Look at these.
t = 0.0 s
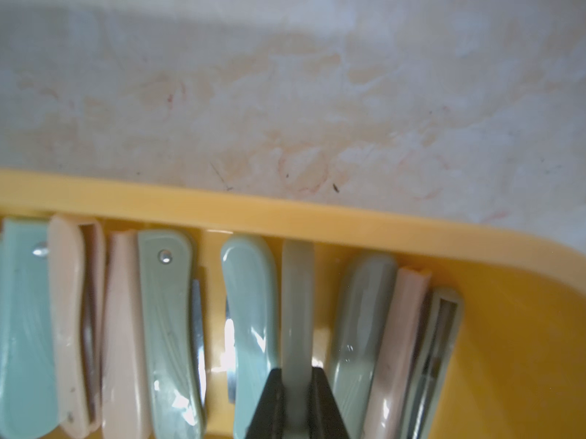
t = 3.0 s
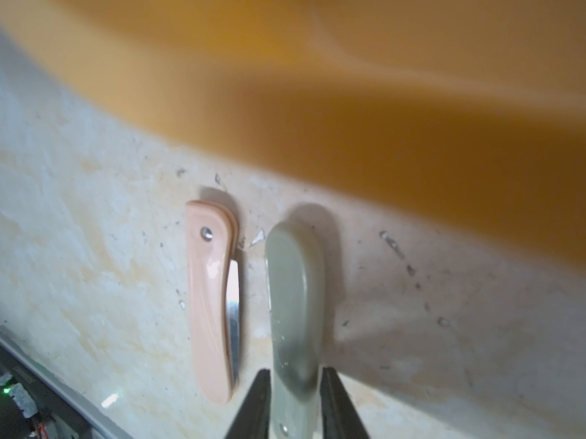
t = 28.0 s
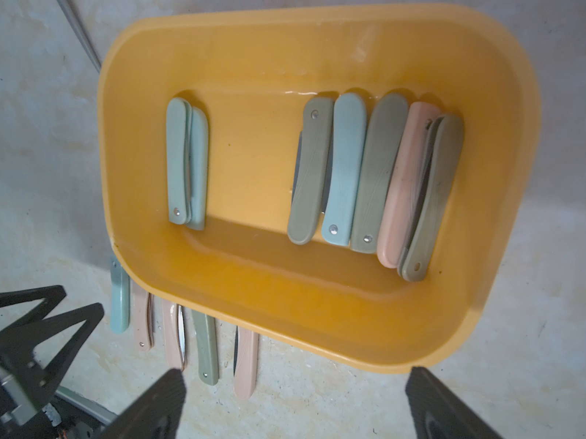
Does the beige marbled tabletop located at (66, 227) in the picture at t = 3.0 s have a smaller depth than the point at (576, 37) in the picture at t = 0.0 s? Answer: No
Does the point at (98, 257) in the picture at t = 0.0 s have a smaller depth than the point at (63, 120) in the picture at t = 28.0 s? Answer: Yes
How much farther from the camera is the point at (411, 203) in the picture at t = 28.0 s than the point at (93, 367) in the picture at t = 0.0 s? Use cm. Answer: 5.5 cm
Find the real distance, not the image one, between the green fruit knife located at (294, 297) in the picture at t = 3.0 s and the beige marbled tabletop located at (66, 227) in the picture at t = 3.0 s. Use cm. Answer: About 16.0 cm
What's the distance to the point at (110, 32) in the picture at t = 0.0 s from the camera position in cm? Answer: About 10.0 cm
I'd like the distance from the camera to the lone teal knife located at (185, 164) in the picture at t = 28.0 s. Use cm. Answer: About 20.9 cm
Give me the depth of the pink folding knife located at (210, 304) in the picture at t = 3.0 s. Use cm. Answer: About 10.4 cm
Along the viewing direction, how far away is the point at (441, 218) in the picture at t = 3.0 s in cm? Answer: About 6.7 cm
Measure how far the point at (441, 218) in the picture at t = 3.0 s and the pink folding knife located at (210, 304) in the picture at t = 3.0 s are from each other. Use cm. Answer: About 9.1 cm
